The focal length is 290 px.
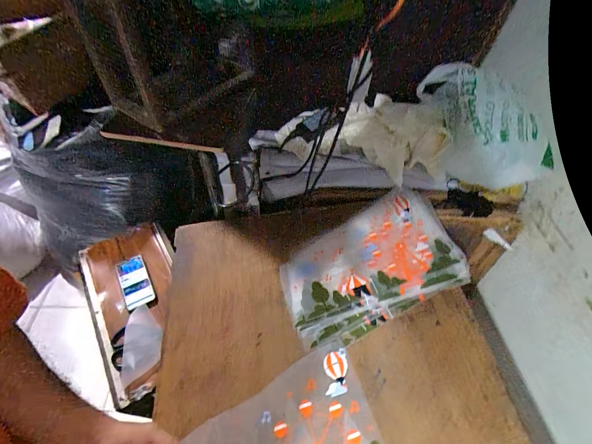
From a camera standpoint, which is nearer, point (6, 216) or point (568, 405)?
point (568, 405)

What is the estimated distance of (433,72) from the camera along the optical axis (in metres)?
0.75

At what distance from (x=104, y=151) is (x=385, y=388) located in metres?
1.13

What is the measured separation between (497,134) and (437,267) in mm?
376

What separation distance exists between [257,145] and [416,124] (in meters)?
0.44

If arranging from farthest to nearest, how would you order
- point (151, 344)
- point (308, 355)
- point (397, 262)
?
point (151, 344)
point (397, 262)
point (308, 355)

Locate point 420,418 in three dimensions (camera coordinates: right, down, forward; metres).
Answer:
(0.210, 0.331, 0.481)

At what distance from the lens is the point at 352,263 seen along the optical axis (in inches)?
24.49

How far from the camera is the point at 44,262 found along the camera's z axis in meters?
1.31

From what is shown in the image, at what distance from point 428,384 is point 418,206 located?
410 millimetres

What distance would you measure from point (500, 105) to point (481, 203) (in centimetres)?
24.7

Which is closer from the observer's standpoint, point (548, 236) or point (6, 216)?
point (548, 236)

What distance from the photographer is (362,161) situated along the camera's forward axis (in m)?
0.77

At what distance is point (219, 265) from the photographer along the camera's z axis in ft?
2.06

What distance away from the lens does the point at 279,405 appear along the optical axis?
18.73 inches

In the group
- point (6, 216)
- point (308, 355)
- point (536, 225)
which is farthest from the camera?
point (6, 216)

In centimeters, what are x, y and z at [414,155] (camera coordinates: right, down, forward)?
(31.2, -17.6, 75.4)

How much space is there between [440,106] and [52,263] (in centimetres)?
167.4

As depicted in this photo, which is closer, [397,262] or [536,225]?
[397,262]

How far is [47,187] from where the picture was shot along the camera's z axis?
1.04 m

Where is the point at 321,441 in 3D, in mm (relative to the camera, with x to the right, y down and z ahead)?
(41, 347, 452)

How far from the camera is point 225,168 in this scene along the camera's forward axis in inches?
54.99

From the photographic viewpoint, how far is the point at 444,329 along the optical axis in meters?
0.56
